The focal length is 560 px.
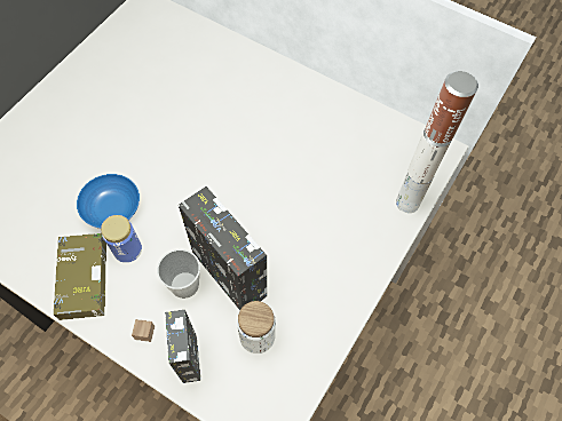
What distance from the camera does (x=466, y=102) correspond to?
0.90 m

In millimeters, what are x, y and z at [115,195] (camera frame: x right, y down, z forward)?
(-370, -34, 1244)

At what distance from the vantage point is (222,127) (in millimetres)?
1341

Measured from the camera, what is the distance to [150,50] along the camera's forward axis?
145.1 centimetres

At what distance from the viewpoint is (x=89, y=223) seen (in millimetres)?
1174

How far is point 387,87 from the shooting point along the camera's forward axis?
1.33 metres

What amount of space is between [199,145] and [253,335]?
52.2 centimetres

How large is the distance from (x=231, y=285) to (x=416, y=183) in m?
0.42

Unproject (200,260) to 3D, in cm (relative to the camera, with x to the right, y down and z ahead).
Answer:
(-16.6, 10.3, 115.3)

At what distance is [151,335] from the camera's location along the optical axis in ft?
3.57

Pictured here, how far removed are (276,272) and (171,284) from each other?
21.8cm

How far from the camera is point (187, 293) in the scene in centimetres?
110.1

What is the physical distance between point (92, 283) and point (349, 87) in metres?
0.77

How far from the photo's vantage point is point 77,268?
112.4 centimetres

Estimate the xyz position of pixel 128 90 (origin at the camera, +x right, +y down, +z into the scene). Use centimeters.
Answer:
(-37.5, -29.4, 138.8)

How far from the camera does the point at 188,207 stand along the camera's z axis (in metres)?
1.00

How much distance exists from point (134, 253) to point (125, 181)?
18.1cm
